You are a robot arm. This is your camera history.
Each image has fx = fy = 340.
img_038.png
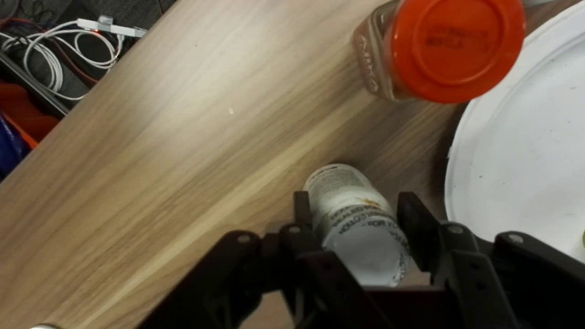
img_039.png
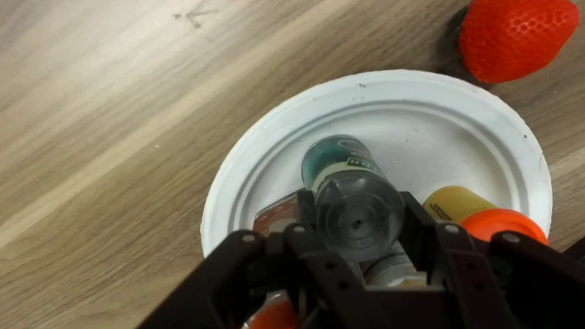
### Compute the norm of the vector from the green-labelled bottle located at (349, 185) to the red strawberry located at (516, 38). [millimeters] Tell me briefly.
They're about 98 mm apart.

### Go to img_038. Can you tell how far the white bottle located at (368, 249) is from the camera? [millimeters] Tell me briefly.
Depth: 139 mm.

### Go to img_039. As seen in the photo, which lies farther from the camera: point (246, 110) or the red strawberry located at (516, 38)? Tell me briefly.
Point (246, 110) is the more distant one.

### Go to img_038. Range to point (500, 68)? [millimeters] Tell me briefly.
Looks like 114 mm.

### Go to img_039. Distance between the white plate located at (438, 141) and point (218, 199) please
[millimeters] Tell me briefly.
My estimate is 138 mm.

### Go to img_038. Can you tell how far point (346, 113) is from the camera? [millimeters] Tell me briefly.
It's about 227 mm away.

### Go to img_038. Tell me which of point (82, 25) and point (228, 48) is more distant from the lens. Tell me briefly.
Point (82, 25) is further.

